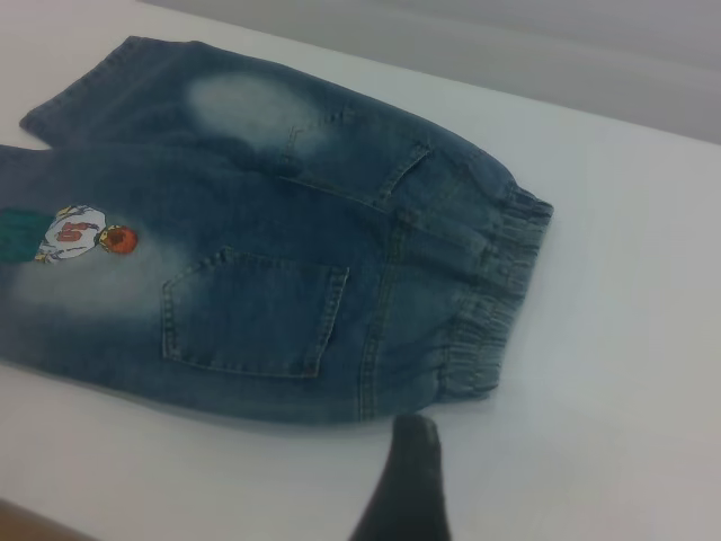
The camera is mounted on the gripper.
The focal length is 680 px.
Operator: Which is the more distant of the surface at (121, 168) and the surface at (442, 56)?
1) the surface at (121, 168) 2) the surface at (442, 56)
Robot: 2
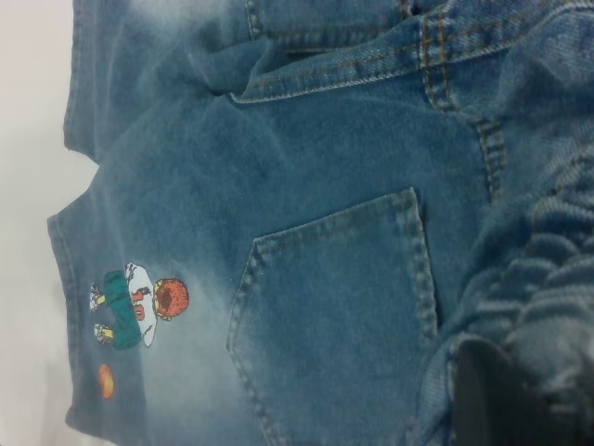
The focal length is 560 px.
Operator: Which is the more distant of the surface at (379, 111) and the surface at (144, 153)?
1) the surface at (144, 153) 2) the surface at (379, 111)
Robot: 1
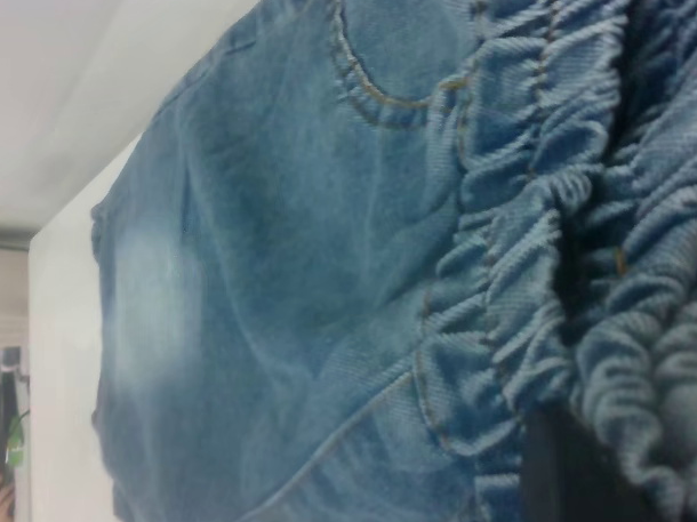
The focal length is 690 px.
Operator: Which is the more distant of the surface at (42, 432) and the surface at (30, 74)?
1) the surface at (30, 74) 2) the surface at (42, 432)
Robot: 2
